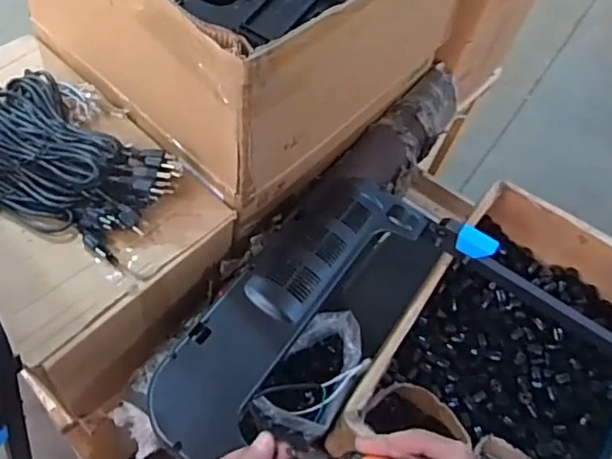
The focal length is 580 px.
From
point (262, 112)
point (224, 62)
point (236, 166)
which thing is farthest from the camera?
point (236, 166)

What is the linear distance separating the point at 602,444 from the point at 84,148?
863 mm

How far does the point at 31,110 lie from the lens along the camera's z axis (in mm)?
842

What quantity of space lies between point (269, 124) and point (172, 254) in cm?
23.1

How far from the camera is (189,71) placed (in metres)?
0.715

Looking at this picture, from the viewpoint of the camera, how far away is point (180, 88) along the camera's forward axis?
76.3 cm

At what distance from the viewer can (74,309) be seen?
73.7 centimetres

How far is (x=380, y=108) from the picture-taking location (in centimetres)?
105.1

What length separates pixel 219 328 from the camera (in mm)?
762

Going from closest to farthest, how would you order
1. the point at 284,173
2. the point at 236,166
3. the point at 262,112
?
the point at 262,112 < the point at 236,166 < the point at 284,173

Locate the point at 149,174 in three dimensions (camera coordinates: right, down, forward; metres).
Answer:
(-0.222, -0.079, 0.805)

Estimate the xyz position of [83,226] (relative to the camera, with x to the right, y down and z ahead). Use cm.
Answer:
(-31.9, -0.5, 81.3)

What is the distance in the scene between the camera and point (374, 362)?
2.787ft

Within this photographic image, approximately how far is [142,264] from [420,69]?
64.8cm

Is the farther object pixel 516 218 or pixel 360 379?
pixel 516 218

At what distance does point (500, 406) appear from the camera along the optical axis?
3.174ft

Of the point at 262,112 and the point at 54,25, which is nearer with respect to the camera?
the point at 262,112

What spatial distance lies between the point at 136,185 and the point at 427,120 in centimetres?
57.1

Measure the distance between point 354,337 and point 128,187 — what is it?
0.390m

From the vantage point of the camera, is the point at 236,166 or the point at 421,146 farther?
the point at 421,146

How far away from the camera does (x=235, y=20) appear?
72.1cm

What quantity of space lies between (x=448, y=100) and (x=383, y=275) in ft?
1.204

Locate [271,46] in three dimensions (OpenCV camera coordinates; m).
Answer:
(-0.039, -0.205, 0.637)
